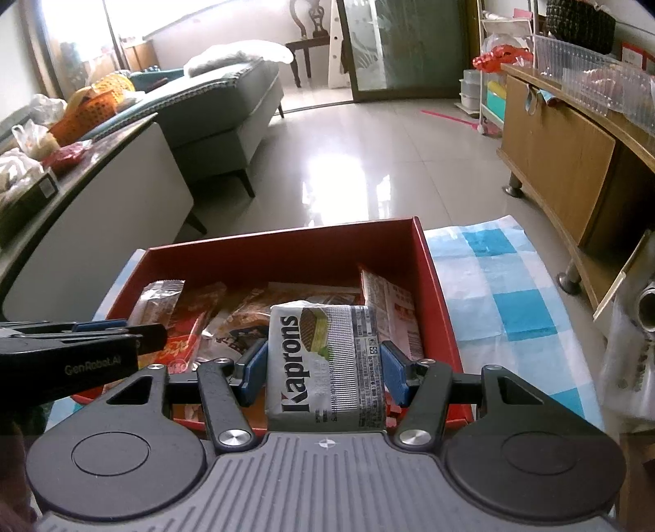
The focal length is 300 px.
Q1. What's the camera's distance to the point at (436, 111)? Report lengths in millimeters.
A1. I'd say 1336 millimeters.

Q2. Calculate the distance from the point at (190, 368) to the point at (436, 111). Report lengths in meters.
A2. Just about 1.597 meters.

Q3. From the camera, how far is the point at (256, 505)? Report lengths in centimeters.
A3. 3.8 centimeters.

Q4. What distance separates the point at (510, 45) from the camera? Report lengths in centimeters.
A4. Close to 70.2 centimeters.

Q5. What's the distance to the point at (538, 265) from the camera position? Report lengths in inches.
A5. Depth: 10.8 inches.

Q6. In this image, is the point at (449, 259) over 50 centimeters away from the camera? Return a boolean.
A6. false

